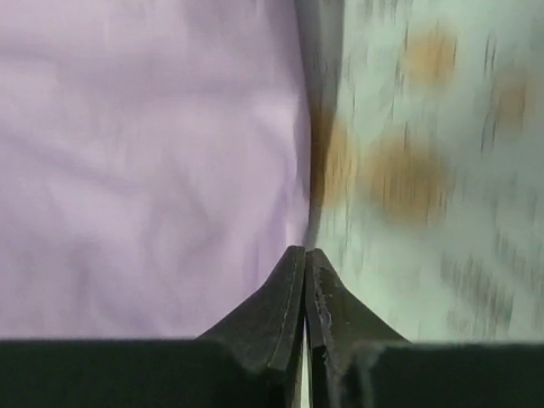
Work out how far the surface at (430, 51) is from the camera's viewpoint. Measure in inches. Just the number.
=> 5.2
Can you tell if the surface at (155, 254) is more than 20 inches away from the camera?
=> No
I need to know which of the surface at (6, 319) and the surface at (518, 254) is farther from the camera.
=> surface at (6, 319)
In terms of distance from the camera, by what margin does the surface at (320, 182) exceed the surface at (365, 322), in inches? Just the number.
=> 3.5
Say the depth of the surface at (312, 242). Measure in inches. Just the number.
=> 7.3
